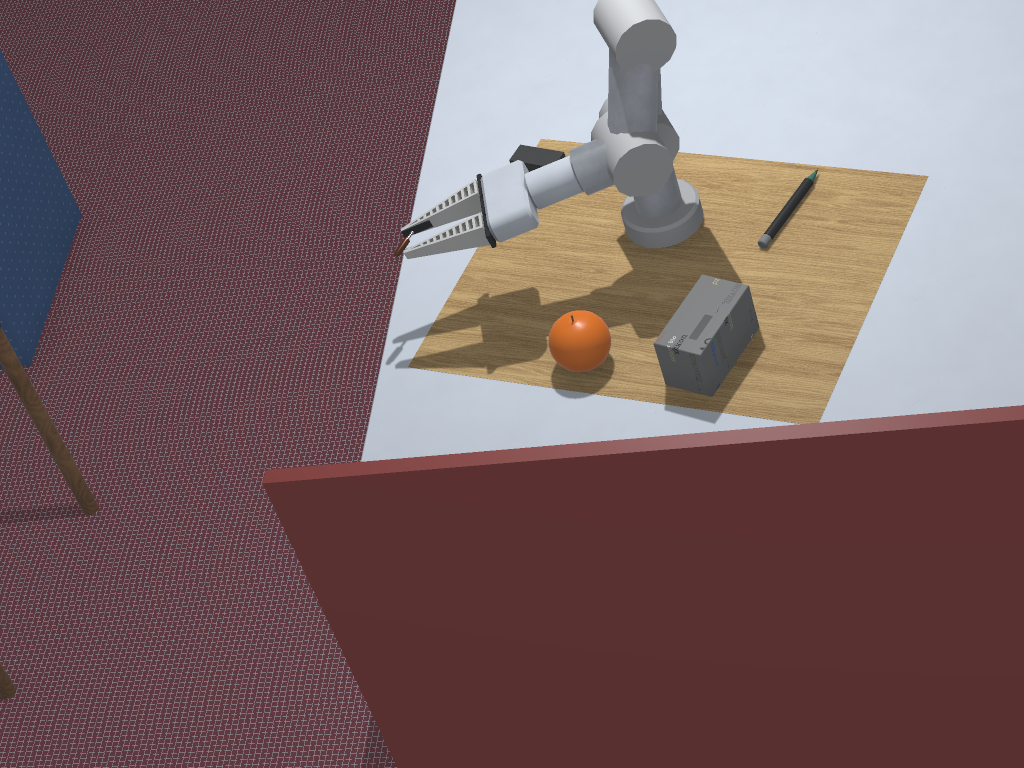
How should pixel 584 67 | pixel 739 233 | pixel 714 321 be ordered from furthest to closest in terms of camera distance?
pixel 584 67, pixel 739 233, pixel 714 321

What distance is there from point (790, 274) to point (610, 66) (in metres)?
0.344

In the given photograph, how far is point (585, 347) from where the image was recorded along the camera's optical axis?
3.062m

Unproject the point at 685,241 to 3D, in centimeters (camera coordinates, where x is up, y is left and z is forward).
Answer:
(18.1, -22.1, 323.0)

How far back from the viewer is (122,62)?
514.8 cm

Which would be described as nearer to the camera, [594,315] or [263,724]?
[594,315]

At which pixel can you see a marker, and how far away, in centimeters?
(787,211), 320.4 centimeters

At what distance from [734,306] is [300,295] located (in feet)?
5.316

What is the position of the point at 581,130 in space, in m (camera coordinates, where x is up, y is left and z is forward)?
(0.343, -0.094, 3.437)

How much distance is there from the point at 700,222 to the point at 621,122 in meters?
0.234

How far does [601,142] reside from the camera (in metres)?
3.083

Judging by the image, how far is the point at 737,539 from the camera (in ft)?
9.103

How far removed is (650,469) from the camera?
270.7 cm

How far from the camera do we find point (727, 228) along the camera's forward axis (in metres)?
3.227

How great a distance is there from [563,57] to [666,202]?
439mm

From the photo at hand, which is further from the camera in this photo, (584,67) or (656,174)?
(584,67)

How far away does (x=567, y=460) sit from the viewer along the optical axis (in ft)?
8.898

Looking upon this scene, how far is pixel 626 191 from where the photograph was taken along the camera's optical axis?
10.098ft
